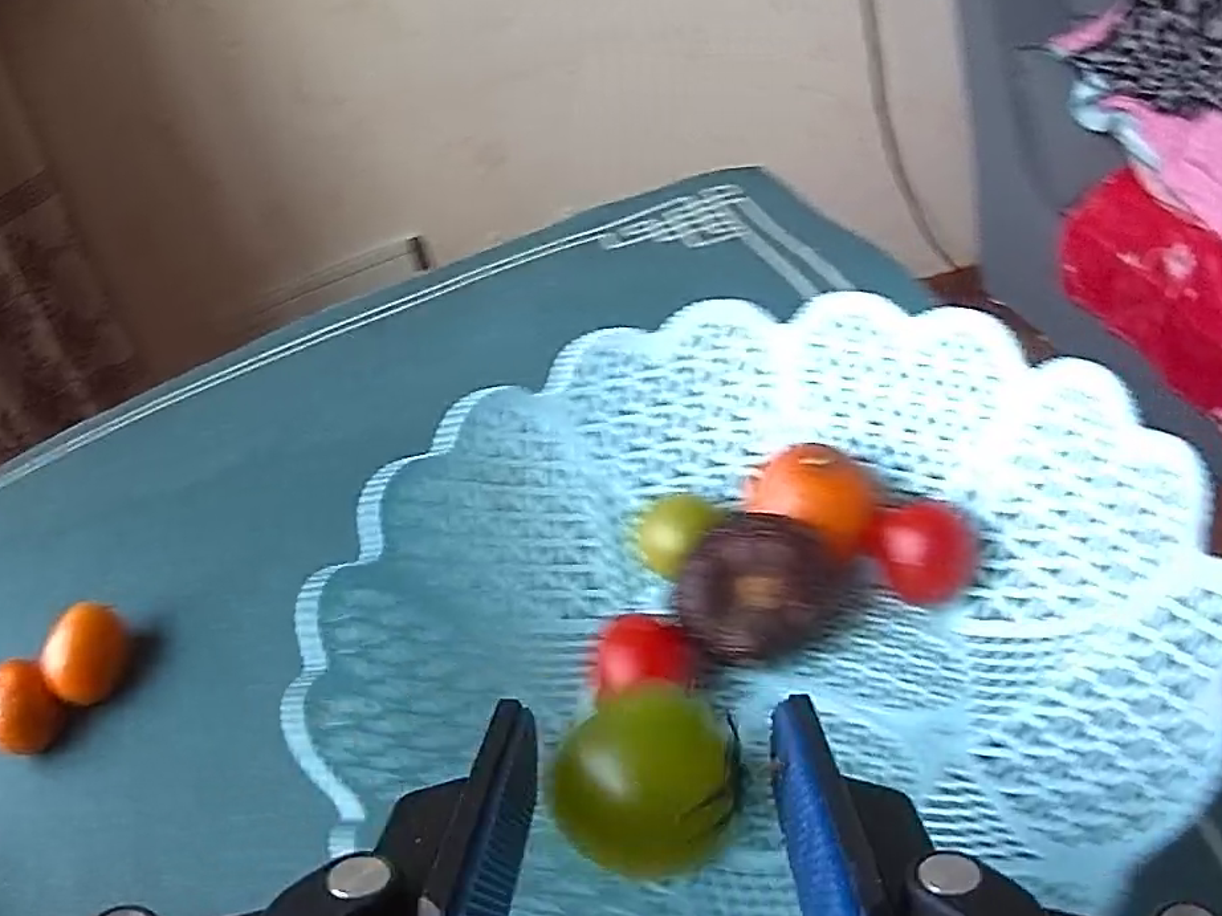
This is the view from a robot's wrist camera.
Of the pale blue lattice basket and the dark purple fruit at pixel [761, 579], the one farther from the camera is the dark purple fruit.
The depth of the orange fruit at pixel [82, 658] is 251mm.
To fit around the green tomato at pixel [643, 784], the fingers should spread 27mm.
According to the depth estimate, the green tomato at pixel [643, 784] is 109mm from the camera.
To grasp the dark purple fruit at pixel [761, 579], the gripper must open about 41mm.
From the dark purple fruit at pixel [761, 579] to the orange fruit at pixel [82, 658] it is 251mm.
